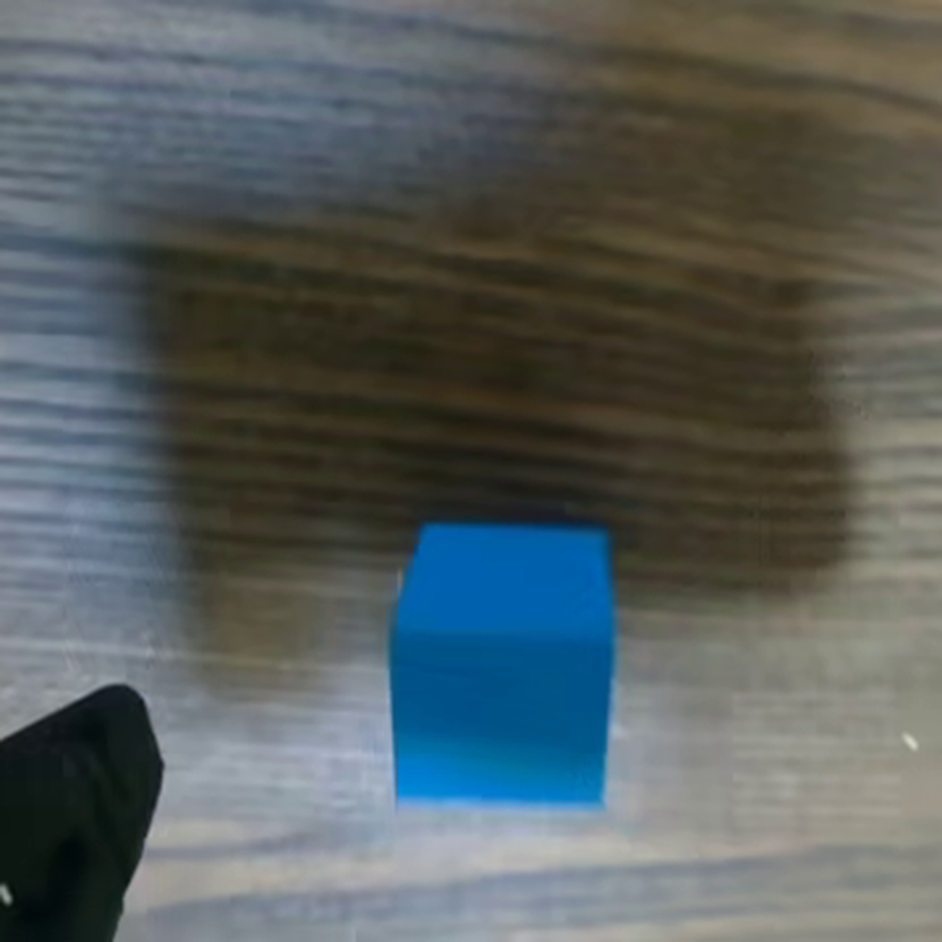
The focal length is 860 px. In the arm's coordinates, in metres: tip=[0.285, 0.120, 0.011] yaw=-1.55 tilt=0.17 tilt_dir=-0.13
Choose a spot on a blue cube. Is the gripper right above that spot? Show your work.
Blue cube: at (503, 663)
Going straight down, the gripper lands at: (563, 737)
Error right in the picture ≈ -0.007 m
Error up in the picture ≈ 0.010 m
Picture right, in the arm's axes = (cos(yaw), sin(yaw)) = (cos(-1.55), sin(-1.55)) = (0.021, -1.000)
Picture up, in the arm's axes = (-sin(yaw), cos(yaw)) = (1.000, 0.021)
Move = error right * picture right + error up * picture up = -0.007 * (0.021, -1.000) + 0.010 * (1.000, 0.021) = (0.010, 0.007) m
New position = tip + move = (0.285, 0.120) + (0.010, 0.007) = (0.295, 0.127) m
Length of the move = sqrt(0.010^2 + 0.007^2) = 0.012 m
Lined up (within 0.02 m)? 0.012 < 0.02, so yes
